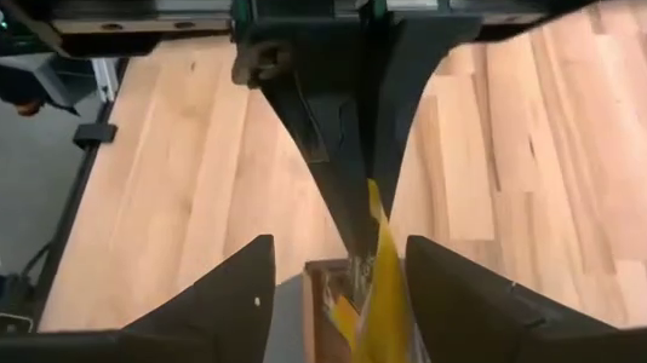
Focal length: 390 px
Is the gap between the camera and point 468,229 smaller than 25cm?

No

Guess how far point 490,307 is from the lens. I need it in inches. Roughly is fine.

3in

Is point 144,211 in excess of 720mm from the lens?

No

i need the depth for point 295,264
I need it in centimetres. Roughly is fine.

39cm

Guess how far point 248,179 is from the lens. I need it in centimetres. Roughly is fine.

45cm

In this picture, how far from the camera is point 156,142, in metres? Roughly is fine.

0.49m

